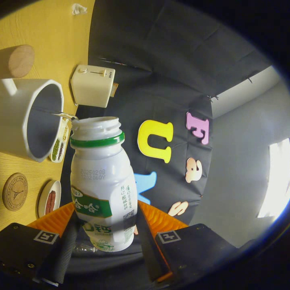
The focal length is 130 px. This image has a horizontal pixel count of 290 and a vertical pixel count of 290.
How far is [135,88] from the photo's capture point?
112.7cm

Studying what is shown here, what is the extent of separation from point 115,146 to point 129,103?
3.497 feet

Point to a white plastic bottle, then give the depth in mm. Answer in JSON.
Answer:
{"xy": [101, 185], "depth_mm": 80}

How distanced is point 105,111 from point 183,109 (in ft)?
2.694

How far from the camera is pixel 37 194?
292 mm

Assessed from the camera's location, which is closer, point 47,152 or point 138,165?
point 47,152

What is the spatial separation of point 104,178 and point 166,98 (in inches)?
52.59

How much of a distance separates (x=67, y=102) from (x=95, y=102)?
16.0 cm

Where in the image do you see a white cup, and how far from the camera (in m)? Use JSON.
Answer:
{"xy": [9, 118], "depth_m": 0.051}

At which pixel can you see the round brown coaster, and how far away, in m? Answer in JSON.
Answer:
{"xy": [15, 191], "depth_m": 0.154}

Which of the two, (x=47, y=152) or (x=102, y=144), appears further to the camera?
(x=47, y=152)

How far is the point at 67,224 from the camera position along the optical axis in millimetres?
75

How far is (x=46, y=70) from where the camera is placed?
9.03 inches

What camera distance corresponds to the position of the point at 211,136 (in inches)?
57.98

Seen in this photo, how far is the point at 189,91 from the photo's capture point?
4.680 ft

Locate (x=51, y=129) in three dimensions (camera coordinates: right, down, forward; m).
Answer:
(-0.109, -0.022, 0.127)

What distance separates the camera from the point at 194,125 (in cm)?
136.6

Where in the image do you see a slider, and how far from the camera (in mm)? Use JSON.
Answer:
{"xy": [103, 73], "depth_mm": 485}

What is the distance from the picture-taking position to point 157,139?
1115mm

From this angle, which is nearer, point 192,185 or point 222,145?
point 192,185

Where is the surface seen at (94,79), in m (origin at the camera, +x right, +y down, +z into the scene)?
(-0.197, -0.327, 0.474)
